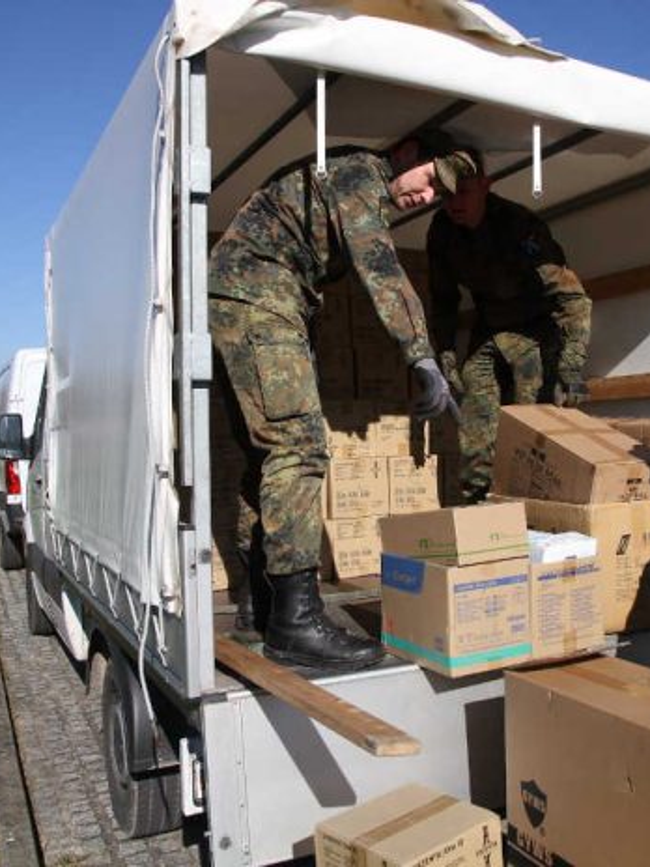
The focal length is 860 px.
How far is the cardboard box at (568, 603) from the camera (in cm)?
273.8
